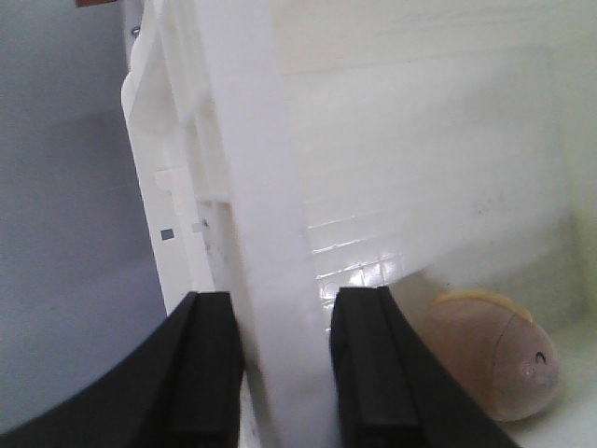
closest to lens, pixel (x=429, y=301) or pixel (x=242, y=273): pixel (x=242, y=273)
lens-to-pixel (x=375, y=432) distance: 7 cm
pixel (x=159, y=422) camera depth: 7 cm
pixel (x=239, y=181) distance to camera: 9 cm
deeper of pixel (x=246, y=188) and pixel (x=115, y=417): pixel (x=246, y=188)
